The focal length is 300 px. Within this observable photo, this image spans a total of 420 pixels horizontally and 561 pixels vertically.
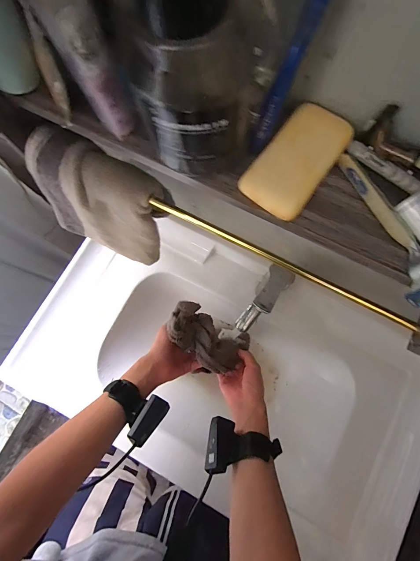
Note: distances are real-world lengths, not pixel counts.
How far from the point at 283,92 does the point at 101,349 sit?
60.2 centimetres

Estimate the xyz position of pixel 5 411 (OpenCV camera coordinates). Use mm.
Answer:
(-840, 537, 1213)

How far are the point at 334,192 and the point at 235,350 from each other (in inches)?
15.40

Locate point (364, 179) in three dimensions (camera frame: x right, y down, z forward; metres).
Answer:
(0.122, -0.080, 0.235)

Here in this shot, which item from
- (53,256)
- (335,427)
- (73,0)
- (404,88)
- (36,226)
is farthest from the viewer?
(53,256)

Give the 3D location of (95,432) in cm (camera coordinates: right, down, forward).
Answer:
(-15.5, 20.6, 40.1)

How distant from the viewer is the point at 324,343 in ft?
2.066

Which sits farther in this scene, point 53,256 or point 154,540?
point 53,256

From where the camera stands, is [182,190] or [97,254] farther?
[97,254]

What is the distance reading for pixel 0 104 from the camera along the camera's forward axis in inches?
11.60

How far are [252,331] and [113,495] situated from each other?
17.30 inches

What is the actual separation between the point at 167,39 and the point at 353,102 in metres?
0.161

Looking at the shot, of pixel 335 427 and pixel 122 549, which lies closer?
pixel 122 549

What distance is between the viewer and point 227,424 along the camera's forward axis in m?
0.443

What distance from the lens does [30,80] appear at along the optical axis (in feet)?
0.888

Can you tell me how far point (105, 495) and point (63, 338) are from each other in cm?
31.5

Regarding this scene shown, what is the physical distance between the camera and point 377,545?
524 millimetres

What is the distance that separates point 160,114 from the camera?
0.188 m

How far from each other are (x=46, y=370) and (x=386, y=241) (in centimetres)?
66.5

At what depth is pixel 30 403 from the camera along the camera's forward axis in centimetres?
120.7

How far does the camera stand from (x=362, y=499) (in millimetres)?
560

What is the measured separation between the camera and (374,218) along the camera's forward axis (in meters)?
0.237

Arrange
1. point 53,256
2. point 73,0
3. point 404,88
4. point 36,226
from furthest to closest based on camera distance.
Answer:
point 53,256 > point 36,226 > point 404,88 > point 73,0
